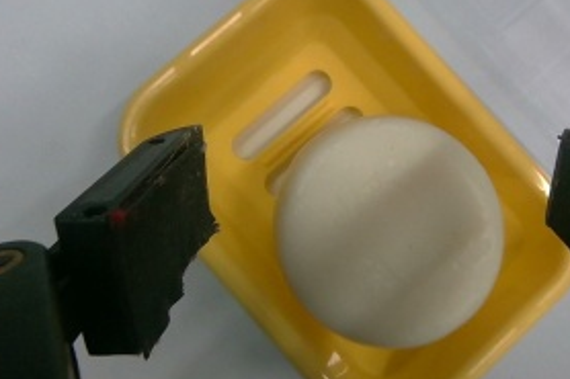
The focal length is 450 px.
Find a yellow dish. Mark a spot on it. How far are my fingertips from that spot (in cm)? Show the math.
Where the fingertips would meet: pixel (376, 169), depth ≈ 11.4 cm
Yellow dish: pixel (201, 87), depth ≈ 14.2 cm
Forward = object depth - fingertip depth = 14.2 - 11.4 = 2.8 cm
Right of the fingertips ≈ -5.3 cm
Down from the fingertips ≈ -2.4 cm
Total distance = √(forward² + right² + down²) = √(2.8² + (-5.3)² + (-2.4)²) = 6.5 cm
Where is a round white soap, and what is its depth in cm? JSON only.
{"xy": [390, 242], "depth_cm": 11.6}
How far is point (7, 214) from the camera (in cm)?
16.2
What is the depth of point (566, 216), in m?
0.09
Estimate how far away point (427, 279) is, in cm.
11.5
